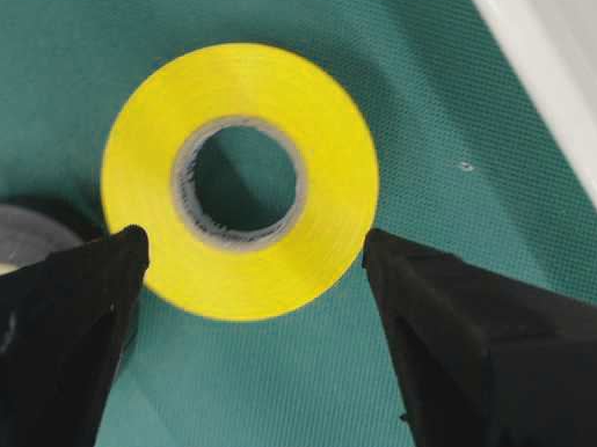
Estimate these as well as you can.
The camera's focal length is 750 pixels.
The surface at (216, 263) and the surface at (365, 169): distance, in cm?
4.7
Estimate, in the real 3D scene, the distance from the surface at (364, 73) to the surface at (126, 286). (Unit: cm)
10.3
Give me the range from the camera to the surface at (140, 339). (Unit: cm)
22.6
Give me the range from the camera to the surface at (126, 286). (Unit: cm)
13.8
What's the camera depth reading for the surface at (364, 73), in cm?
21.1
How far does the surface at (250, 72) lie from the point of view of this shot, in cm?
19.4
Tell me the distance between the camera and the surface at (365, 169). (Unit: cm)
19.7
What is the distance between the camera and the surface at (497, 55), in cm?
20.8
